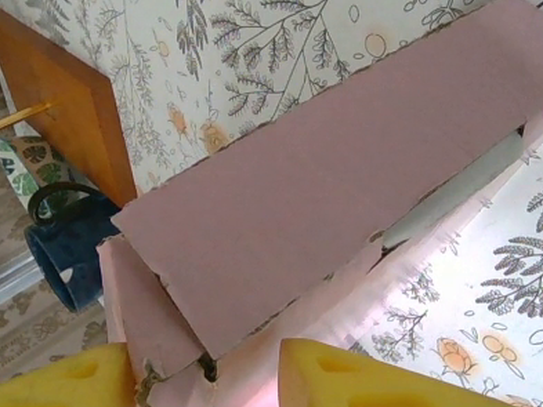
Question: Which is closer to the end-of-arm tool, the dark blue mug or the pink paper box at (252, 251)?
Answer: pink paper box

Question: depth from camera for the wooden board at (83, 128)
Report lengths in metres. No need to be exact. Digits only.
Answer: 0.44

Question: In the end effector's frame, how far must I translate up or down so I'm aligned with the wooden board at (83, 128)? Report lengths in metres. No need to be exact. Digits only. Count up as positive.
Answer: -0.09

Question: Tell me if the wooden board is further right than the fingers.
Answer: No.

